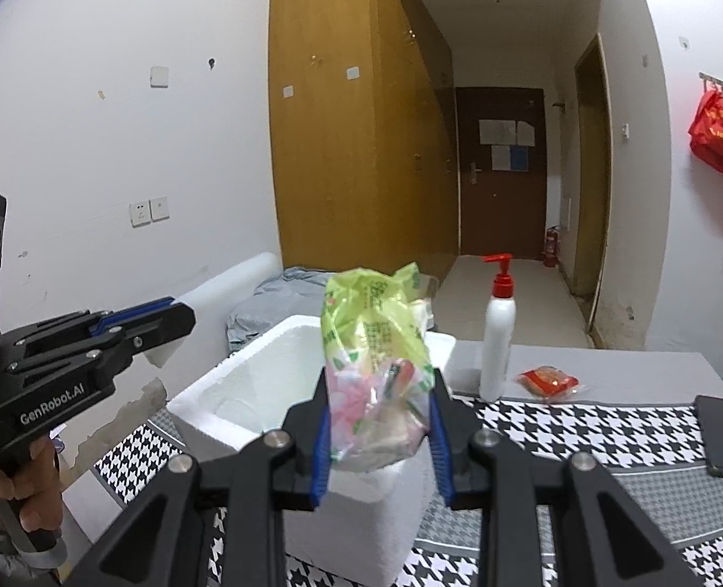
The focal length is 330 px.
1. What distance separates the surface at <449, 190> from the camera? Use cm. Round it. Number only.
305
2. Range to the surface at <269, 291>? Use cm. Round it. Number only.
157
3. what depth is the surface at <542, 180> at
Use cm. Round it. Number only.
315
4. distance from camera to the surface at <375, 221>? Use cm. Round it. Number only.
148
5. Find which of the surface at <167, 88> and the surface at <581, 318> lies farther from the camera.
surface at <581, 318>
